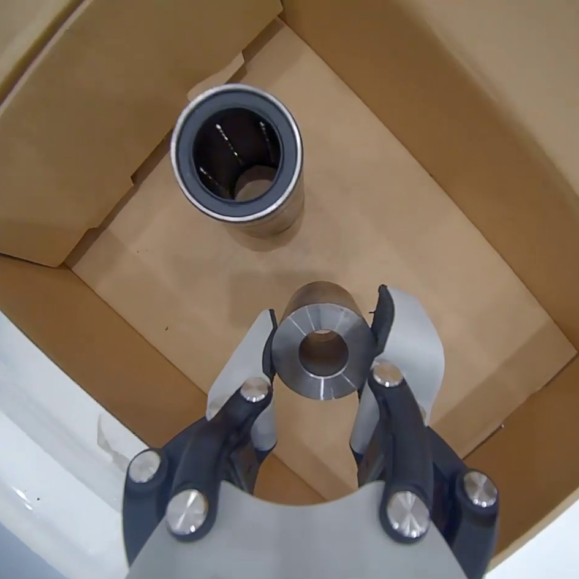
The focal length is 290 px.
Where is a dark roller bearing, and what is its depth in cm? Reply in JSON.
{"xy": [237, 158], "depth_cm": 14.8}
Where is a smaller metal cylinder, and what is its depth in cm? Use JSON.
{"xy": [324, 342], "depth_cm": 11.4}
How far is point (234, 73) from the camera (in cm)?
15.8
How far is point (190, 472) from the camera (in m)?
0.065
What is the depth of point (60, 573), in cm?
22.9
